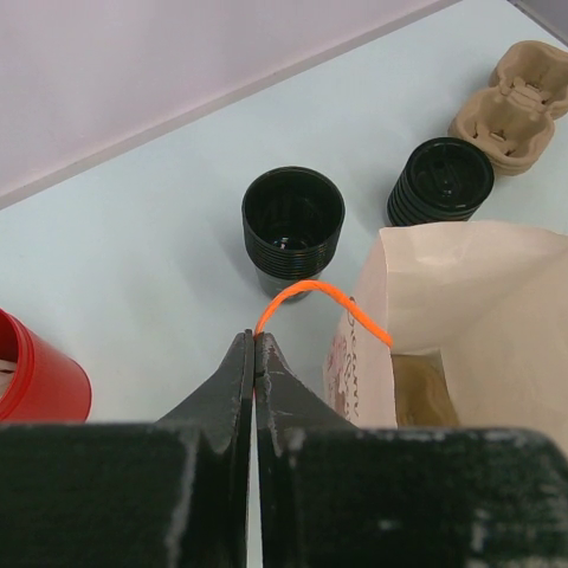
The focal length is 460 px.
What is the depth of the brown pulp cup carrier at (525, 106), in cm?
58.9
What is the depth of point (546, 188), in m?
0.576
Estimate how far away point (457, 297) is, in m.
0.322
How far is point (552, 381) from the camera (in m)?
0.282
